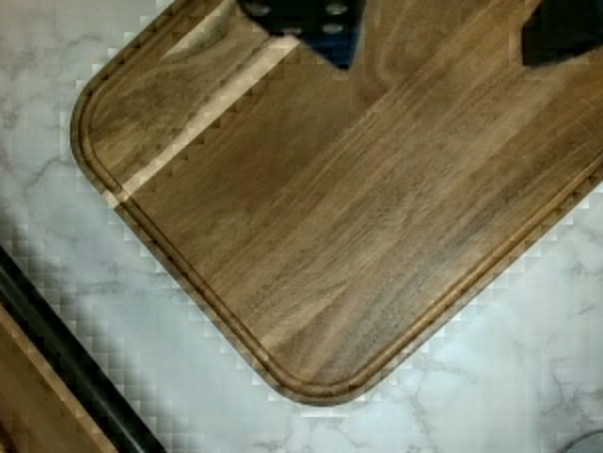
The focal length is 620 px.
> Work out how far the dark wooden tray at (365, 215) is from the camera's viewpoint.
Roughly 44.4 cm from the viewpoint.
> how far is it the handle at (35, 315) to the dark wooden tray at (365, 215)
About 22.7 cm.
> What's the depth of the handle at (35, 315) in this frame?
Roughly 38.8 cm from the viewpoint.
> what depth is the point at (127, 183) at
Looks like 46.9 cm.
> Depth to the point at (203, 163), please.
I'd estimate 46.1 cm.
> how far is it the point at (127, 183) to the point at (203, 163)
approx 6.0 cm
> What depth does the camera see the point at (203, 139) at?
Estimated at 46.3 cm.
